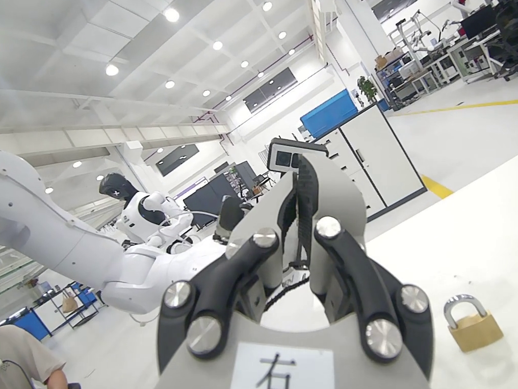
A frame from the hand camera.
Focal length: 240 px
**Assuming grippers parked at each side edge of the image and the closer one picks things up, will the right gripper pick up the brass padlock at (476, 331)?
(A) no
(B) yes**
(B)

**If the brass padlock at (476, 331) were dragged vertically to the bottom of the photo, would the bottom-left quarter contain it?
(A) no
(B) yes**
(A)

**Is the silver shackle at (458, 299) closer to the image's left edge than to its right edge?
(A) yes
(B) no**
(B)

